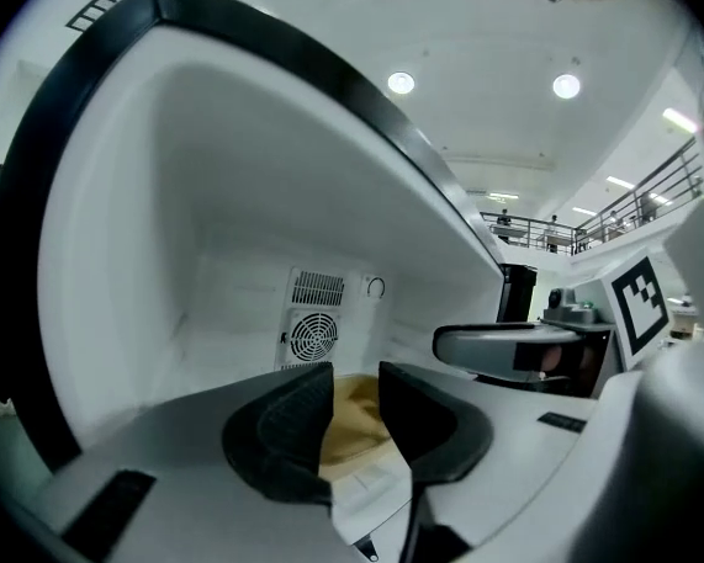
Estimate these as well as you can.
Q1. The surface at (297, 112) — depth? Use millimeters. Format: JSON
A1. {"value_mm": 36}

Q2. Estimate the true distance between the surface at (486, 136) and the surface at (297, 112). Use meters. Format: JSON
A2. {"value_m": 5.525}

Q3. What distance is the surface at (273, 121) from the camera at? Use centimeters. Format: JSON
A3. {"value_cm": 3.8}

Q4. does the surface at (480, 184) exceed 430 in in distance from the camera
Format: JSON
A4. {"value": false}

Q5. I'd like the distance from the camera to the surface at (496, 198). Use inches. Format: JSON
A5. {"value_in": 177.4}

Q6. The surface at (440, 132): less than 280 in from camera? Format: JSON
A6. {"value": true}

